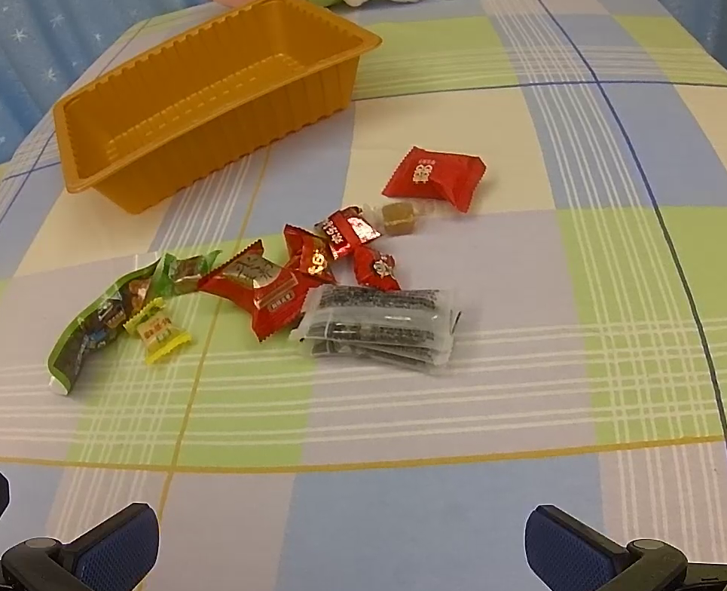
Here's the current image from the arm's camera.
Q1. What's the distance to the spot at pixel column 557, row 90 from the camera position? Roughly is fine.
A1. 464 mm.

Q2. What's the distance to the spot at pixel column 592, row 27 from the camera position? Roughly is fine.
A2. 543 mm.

Q3. What's the distance to the spot at pixel column 560, row 554 from the camera position? Roughly is fine.
A3. 106 mm.

Q4. What's the distance to the spot at pixel column 444, row 400 from the camera position? Roughly is fine.
A4. 284 mm.

Q5. What's the distance to the spot at pixel column 633, row 30 from the camera position? Roughly is fine.
A5. 531 mm.

Q6. What's the distance to the spot at pixel column 540, row 247 from the camera position? Roughly is fine.
A6. 343 mm.

Q7. distance from camera to the spot at pixel column 227, row 96? Roughly is fine.
A7. 548 mm.

